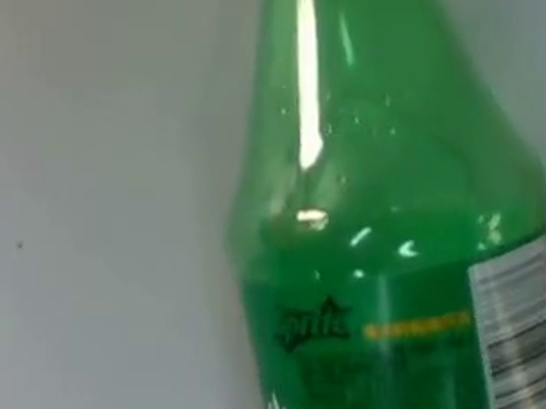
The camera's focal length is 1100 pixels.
Out of the surface at (387, 318) and the surface at (543, 142), which one is the farther away?

The surface at (543, 142).

What's the depth of the surface at (510, 92) in this frame? Report lengths in m.

Around 0.24 meters.

I want to know how far the surface at (191, 205) is from the camera. Report lengths in m.

Around 0.23 meters.

Depth to the surface at (351, 374), please. Report lengths in m.

Around 0.19 meters.

What distance separates the surface at (216, 384) from the camera? Report lengths in m.

Around 0.24 meters.

